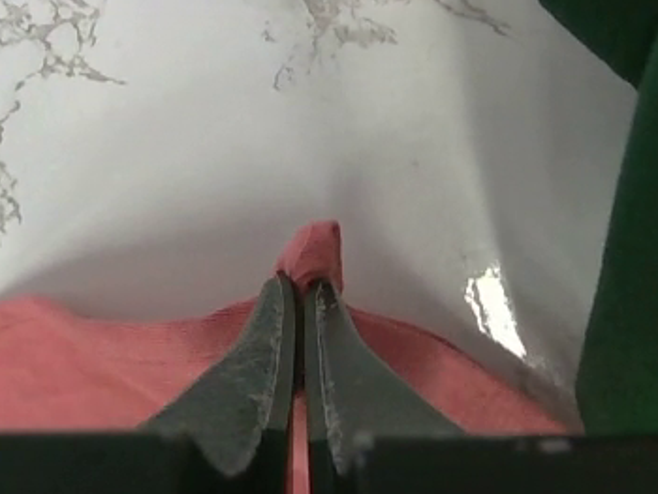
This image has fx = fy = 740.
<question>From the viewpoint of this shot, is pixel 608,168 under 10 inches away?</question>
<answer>yes</answer>
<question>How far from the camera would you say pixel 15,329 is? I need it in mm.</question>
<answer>200</answer>
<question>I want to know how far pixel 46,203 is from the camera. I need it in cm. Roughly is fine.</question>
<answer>20</answer>
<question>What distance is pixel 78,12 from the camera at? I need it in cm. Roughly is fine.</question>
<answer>19</answer>
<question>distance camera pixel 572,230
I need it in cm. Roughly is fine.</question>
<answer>19</answer>
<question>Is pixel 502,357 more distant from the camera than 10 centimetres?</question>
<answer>yes</answer>
